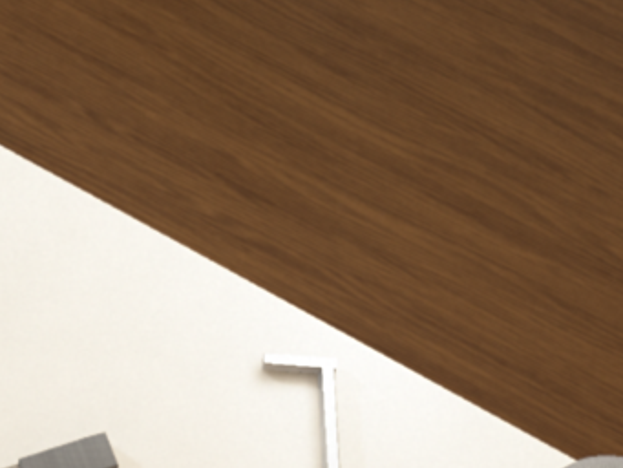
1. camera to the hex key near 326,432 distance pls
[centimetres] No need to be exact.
Estimated at 40 cm.
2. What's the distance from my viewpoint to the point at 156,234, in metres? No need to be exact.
Roughly 0.46 m.
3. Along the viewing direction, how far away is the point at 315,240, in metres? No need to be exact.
The point at 315,240 sits about 1.44 m away.
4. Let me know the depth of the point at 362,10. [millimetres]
About 1801 mm.
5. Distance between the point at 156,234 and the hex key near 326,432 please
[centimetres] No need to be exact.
Roughly 13 cm.
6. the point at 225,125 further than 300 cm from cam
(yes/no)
no
